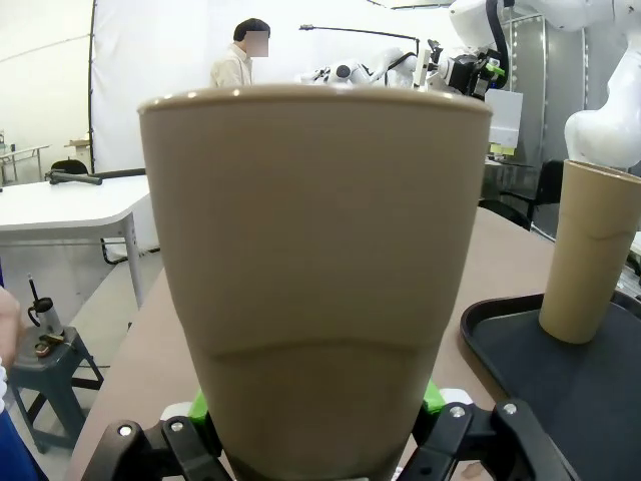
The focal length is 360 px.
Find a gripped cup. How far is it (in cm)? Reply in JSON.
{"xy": [314, 251], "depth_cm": 6.0}
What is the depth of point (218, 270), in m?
0.063
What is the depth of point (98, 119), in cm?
206.1
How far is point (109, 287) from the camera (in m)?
2.198
